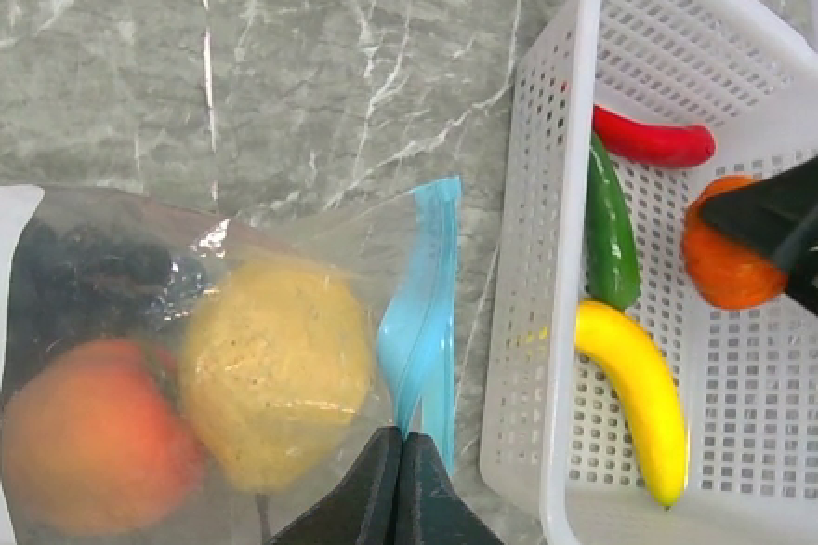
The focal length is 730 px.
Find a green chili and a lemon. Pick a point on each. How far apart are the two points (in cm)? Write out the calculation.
Green chili: pixel (608, 231), depth ≈ 46.5 cm
Lemon: pixel (274, 372), depth ≈ 26.6 cm
Offset in the image plane ≈ 19.1 cm
Depth offset = 46.5 − 26.6 = 19.9 cm
Distance = √(offset in the image plane² + depth offset²) = √(19.1² + 19.9²) = 27.6 cm
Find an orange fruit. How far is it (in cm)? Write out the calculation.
Pixel: (97, 436)
Edge pixels: (43, 370), (141, 528)
Apparent span = √((141 − 43)² + (528 − 370)²) = 186 px
Physical span ≈ 6.8 cm
Depth = focal length × physical span / apparent span = 730 × 6.8 / 186 = 26.7 cm
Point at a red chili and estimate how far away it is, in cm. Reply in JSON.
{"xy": [657, 138], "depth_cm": 49.9}
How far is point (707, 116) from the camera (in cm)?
53.1
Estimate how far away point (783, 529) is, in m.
0.477
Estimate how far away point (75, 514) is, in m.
0.261
